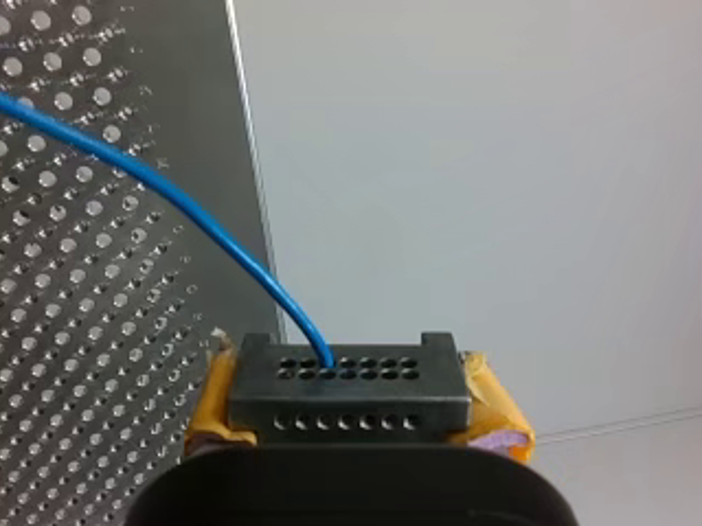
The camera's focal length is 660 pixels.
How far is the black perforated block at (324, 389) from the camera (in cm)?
11.2
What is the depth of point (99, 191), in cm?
37.3
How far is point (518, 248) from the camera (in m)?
1.171
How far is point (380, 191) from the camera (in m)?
1.009
